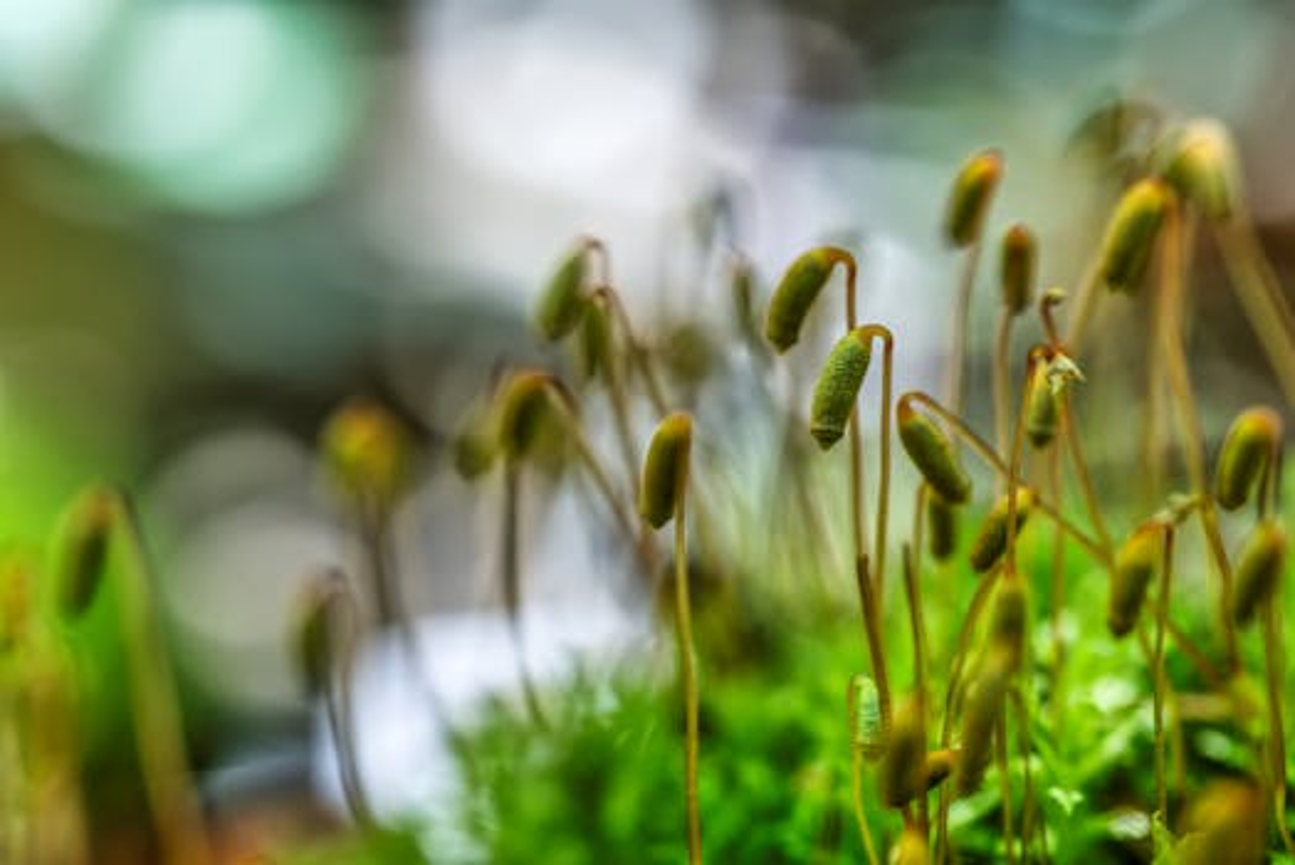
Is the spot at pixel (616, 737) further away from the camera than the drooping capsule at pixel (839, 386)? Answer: yes
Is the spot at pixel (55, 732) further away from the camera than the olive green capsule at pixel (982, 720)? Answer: yes
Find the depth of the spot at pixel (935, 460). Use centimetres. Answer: around 5.2 centimetres
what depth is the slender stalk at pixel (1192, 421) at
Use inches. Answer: around 2.6 inches
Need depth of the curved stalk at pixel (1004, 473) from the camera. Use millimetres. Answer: around 55 millimetres
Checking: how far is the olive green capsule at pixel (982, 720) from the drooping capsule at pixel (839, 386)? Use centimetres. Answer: around 0.8 centimetres
